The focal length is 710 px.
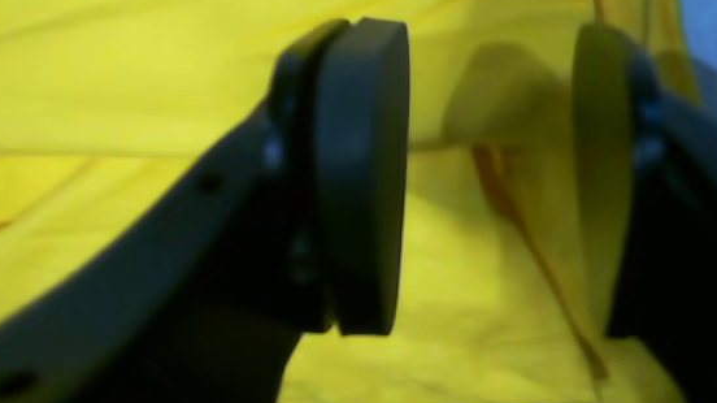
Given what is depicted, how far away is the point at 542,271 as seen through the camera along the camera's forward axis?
177 millimetres

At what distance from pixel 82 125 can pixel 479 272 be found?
0.423ft

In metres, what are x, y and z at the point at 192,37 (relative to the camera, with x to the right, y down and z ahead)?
(-0.046, -0.047, 0.210)

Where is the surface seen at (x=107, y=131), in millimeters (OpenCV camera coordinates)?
(-73, -21, 227)

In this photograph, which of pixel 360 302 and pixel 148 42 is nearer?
pixel 360 302

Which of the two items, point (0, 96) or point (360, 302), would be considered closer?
point (360, 302)

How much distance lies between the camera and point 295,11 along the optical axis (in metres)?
0.196

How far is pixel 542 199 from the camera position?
0.559 ft

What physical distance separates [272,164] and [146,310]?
0.026 meters

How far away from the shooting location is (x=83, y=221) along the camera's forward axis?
0.228 meters

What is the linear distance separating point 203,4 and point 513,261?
0.365ft

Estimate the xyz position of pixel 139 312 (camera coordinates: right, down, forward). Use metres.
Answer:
(-0.019, 0.010, 0.070)

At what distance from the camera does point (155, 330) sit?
7.0 cm

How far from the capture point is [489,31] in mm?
171

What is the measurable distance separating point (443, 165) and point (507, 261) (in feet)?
0.097

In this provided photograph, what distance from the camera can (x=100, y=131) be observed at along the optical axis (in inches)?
8.97

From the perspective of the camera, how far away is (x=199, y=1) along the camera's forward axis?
205 mm

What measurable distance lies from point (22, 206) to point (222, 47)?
7.9cm

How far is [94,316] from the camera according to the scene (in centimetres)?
7.1

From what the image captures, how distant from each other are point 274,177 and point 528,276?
105 mm
